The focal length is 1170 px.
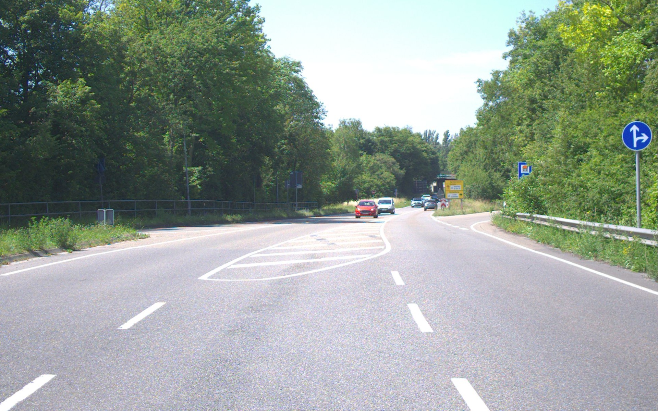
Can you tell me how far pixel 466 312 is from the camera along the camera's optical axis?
14115 mm

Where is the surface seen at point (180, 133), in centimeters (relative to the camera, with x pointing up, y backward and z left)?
(362, -6307, 784)

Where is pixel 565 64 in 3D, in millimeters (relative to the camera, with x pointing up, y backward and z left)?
(6267, -53983, -10992)

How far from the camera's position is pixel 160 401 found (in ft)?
26.8

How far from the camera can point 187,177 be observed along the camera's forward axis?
69.5 metres

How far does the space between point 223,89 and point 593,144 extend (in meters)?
32.5

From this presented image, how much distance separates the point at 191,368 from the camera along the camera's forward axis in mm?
9686

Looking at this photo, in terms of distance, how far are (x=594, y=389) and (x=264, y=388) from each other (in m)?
2.47

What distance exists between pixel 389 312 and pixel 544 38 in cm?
4459

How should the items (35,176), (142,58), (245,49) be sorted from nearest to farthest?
(35,176)
(142,58)
(245,49)

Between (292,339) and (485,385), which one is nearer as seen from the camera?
(485,385)

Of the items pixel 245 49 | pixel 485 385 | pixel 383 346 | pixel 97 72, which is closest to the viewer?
pixel 485 385

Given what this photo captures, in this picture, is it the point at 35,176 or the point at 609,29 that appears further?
the point at 35,176

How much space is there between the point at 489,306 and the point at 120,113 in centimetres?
5002

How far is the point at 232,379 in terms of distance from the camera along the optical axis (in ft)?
30.1

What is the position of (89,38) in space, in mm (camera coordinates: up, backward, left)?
(7919, -57363, 11607)

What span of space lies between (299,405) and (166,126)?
55.7 metres

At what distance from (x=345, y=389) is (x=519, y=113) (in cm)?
5487

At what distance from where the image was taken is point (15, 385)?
8.75 m

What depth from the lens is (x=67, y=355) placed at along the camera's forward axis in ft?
33.7

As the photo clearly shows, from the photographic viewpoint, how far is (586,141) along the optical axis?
39545 mm

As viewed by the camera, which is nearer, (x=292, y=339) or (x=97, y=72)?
(x=292, y=339)

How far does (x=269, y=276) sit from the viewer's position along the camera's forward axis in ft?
65.2
